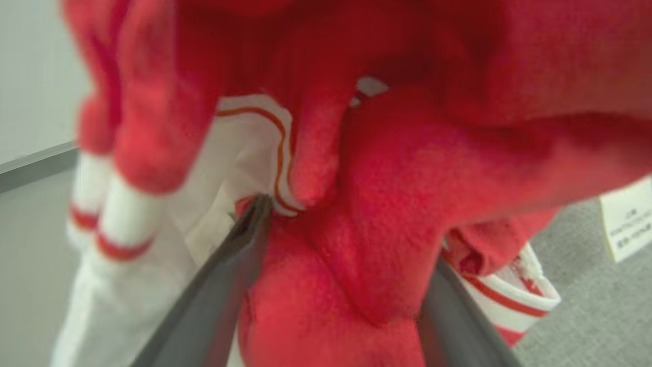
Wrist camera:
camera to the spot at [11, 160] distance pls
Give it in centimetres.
50.3 cm.

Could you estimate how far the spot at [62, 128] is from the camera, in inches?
20.4 in.

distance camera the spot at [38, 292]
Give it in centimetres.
43.7 cm.

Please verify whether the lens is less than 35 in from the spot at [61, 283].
Yes.

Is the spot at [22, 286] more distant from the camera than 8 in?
Yes.

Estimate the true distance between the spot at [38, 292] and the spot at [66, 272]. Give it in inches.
1.9 in.

